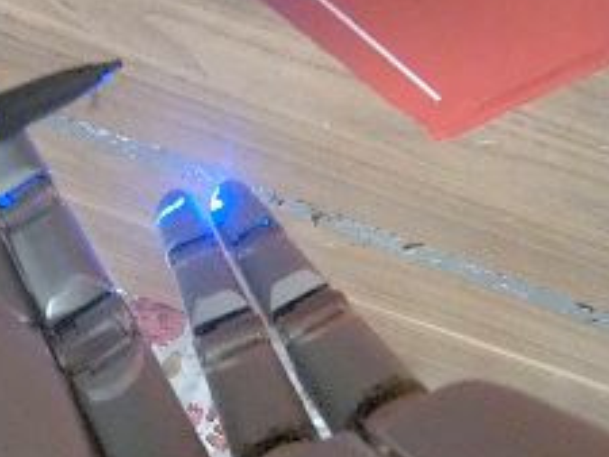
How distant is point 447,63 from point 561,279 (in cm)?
22.5

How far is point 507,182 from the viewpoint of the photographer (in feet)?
1.019

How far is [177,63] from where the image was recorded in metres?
0.277

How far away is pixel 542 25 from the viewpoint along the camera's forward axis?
179 millimetres

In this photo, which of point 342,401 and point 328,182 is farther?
point 328,182

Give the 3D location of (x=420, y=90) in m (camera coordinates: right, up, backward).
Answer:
(0.032, 0.036, -0.205)

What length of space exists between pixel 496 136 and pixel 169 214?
16.4cm

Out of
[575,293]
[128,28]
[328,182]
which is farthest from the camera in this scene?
[575,293]

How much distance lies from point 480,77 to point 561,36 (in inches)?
0.86

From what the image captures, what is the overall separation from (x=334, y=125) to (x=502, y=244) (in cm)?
12.2

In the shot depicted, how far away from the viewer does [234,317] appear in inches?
5.41

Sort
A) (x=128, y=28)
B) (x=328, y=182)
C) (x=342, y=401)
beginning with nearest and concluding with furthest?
1. (x=342, y=401)
2. (x=128, y=28)
3. (x=328, y=182)

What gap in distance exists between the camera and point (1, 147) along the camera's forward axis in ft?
0.440

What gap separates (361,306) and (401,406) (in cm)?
38.4

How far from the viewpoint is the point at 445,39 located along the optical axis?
0.187 meters

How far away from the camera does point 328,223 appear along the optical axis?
372 millimetres

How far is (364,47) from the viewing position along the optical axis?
0.634 ft

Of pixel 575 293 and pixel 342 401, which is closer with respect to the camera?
pixel 342 401

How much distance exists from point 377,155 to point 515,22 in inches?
5.19

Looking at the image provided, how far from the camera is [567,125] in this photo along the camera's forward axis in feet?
0.895

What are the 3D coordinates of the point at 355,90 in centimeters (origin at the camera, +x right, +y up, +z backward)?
(1.8, 5.0, -27.3)

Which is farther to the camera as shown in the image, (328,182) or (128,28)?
(328,182)

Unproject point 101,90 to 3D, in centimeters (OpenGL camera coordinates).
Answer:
(-10.2, 6.3, -30.1)
